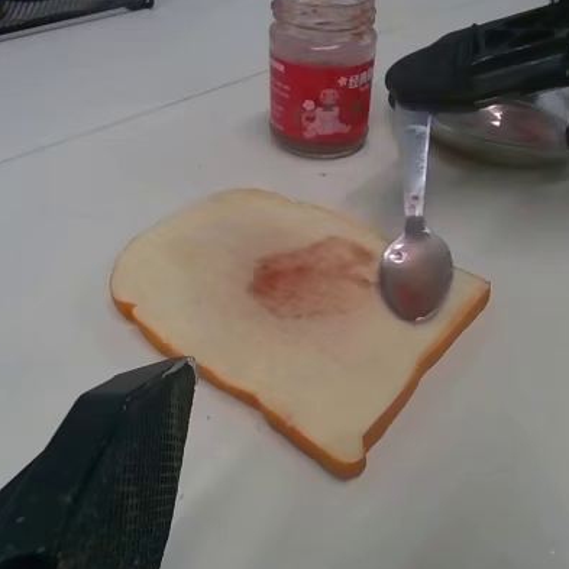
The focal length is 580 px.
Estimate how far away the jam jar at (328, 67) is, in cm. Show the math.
True size ≈ 5.3 cm
Edge pixels: (271, 67), (372, 67)
Size in the image = 372 - 271 = 101 px
Distance from the camera = focal length · true size / size in the image = 580 · 5.3 / 101 = 30.4 cm
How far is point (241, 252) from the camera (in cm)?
24.3
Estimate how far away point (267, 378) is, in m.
0.196
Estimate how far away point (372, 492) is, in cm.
17.8
